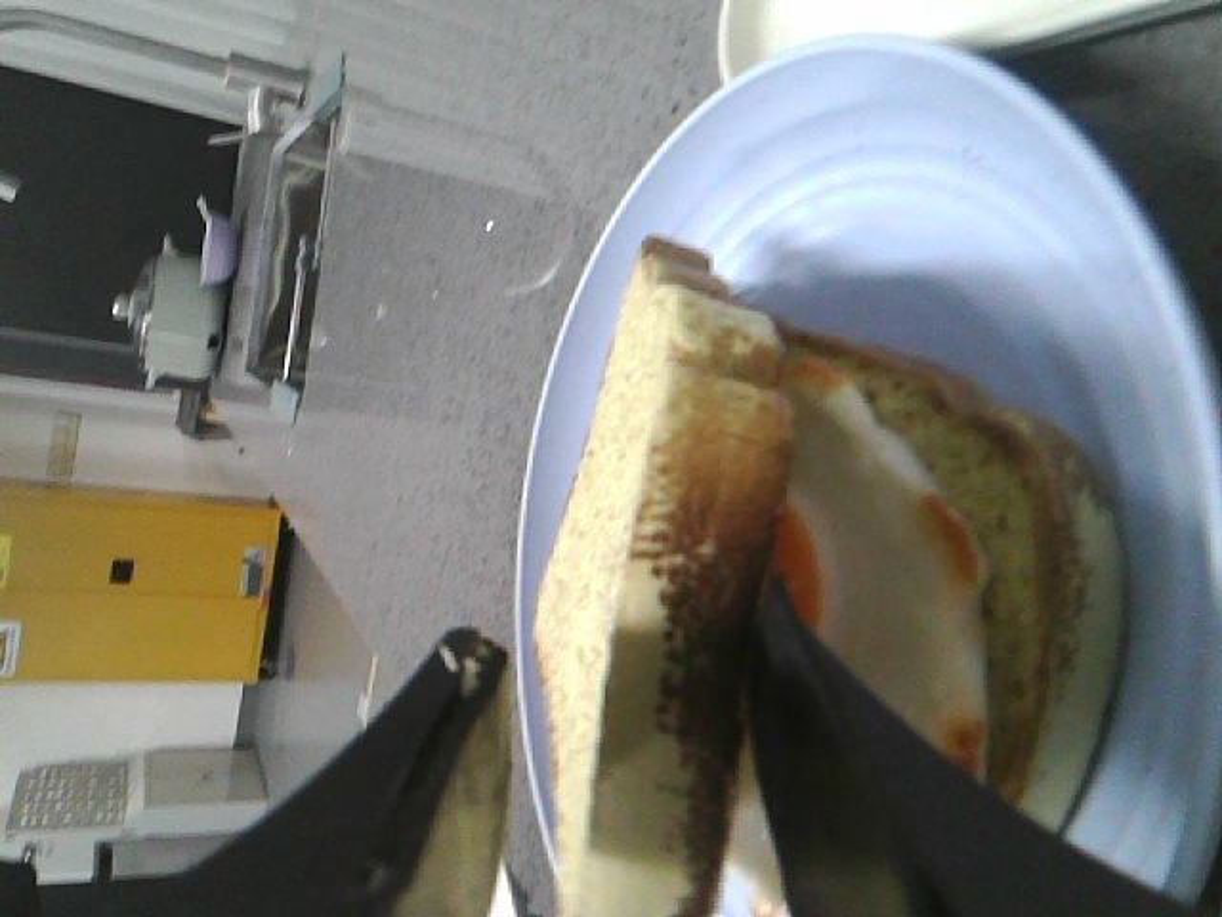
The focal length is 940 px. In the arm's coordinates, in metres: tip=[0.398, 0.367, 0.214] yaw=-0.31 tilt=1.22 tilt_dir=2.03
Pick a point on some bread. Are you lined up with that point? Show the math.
Bread: pixel (659, 575)
Going straight down, the gripper lands at: (979, 712)
Gap right in the picture ~ 0.017 m (measured in the arm's xy plane; from this camera angle, the point appears left of the landing spot)
Gap up in the picture ~ 0.011 m
Picture right, in the arm's axes = (cos(yaw), sin(yaw)) = (cos(-0.31), sin(-0.31)) = (0.952, -0.305)
Picture up, in the arm's axes = (-sin(yaw), cos(yaw)) = (0.305, 0.952)
Move = gap right * picture right + gap up * picture up = 0.017 * (0.952, -0.305) + 0.011 * (0.305, 0.952) = (0.020, 0.005) m
Target = tip + move = (0.398, 0.367) + (0.020, 0.005) = (0.418, 0.372) m
Distance to move = sqrt(0.020**2 + 0.005**2) = 0.021 m
Lined up (within 0.02 m)? 0.021 >= 0.02, so no
